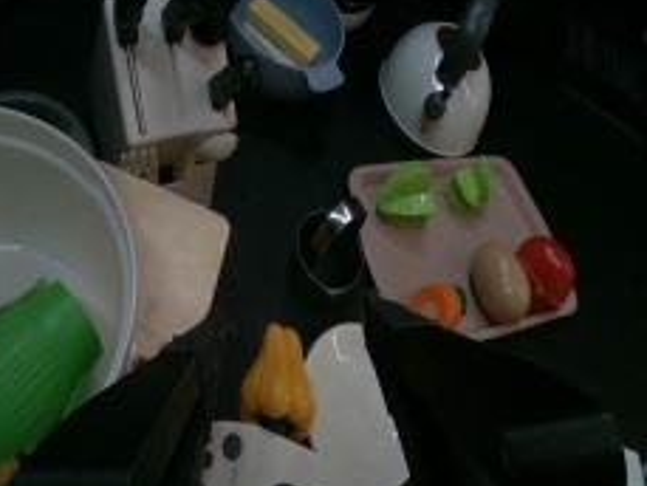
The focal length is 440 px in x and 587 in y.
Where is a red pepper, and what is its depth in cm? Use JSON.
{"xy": [546, 269], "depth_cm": 39.9}
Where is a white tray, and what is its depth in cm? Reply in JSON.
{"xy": [351, 413], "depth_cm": 33.3}
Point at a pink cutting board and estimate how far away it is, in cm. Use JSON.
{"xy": [377, 252], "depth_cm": 40.3}
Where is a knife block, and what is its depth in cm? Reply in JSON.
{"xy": [168, 60], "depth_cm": 30.2}
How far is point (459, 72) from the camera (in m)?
0.42
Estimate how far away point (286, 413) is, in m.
0.29
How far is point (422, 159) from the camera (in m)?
0.48
